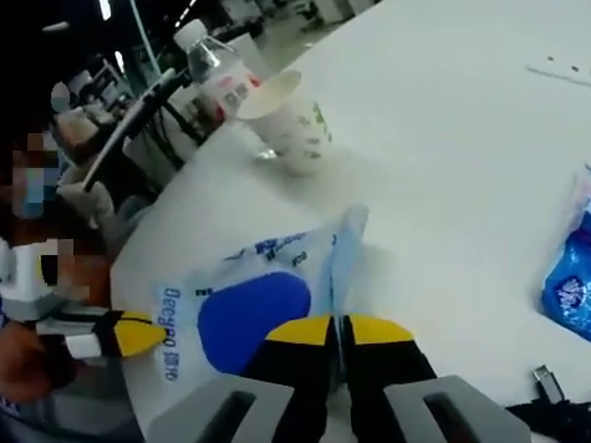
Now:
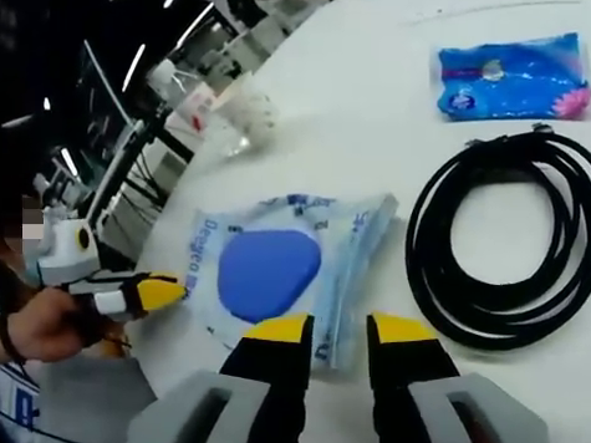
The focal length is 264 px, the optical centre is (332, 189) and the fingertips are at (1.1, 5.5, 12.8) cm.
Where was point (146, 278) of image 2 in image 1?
[121, 318]
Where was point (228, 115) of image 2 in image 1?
[260, 131]
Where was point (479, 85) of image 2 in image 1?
out of view
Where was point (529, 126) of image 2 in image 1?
out of view
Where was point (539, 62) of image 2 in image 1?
out of view
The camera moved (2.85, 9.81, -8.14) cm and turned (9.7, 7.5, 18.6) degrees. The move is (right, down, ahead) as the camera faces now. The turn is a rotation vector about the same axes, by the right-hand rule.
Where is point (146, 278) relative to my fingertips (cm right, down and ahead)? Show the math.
Same point in image 1: (121, 318)
Lens distortion: too large to triangulate
Depth by eye ≈ 20.6 cm
Right of the camera ≈ -18.7 cm
Down from the camera ≈ 8.9 cm
Offset = (right, down, depth) - fingertips = (-18.7, 8.9, 20.6) - (1.1, 5.5, 12.8) = (-19.8, 3.4, 7.8) cm
Would closing now pinch that exact spot? no
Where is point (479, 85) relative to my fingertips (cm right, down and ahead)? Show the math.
Same point in image 1: out of view, so can't triangulate
Depth by eye ≈ 17.7 cm
Right of the camera ≈ 11.9 cm
Down from the camera ≈ -8.4 cm
Offset = (right, down, depth) - fingertips = (11.9, -8.4, 17.7) - (1.1, 5.5, 12.8) = (10.8, -13.9, 4.9) cm
Would closing now pinch that exact spot? no
